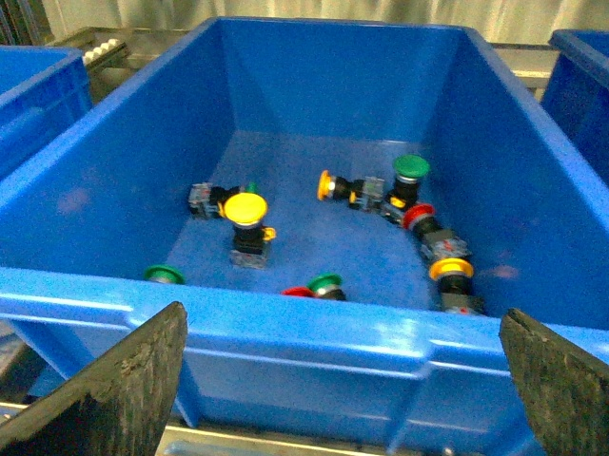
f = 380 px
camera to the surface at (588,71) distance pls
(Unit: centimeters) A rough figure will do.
41 cm
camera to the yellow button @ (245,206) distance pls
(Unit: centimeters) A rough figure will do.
36 cm
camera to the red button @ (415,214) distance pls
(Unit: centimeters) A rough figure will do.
42 cm
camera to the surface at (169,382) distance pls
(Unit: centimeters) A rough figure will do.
9 cm
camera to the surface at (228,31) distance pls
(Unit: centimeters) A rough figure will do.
53 cm
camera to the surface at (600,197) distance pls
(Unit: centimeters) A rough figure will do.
21 cm
